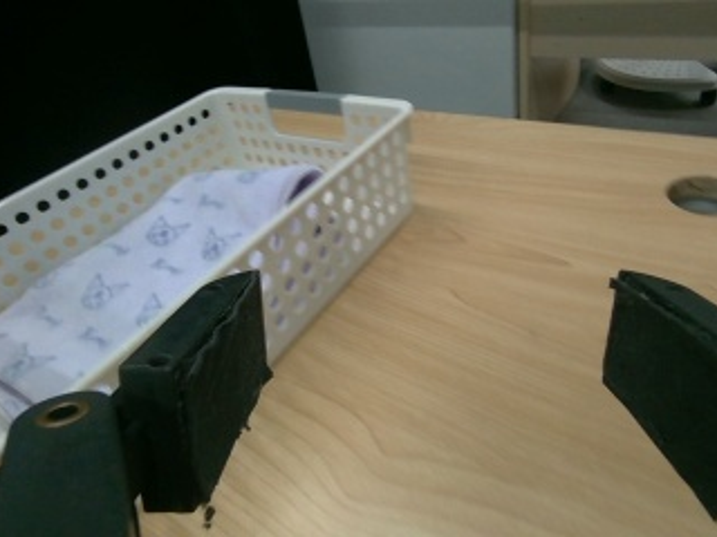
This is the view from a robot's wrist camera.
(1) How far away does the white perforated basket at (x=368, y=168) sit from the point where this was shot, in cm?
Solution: I'd estimate 30.0 cm.
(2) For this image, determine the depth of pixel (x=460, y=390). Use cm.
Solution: 24.2 cm from the camera.
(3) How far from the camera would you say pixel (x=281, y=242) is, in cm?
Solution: About 25.6 cm from the camera.
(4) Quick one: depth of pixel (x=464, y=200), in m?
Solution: Close to 0.369 m.
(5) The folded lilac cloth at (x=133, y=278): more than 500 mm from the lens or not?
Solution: no
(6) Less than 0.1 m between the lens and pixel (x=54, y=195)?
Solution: no
